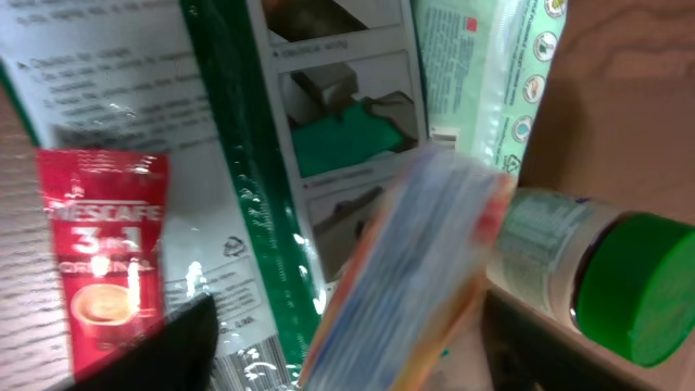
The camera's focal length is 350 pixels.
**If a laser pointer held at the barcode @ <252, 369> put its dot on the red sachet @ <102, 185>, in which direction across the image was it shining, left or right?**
Left

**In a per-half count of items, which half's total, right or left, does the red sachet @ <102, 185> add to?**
Left

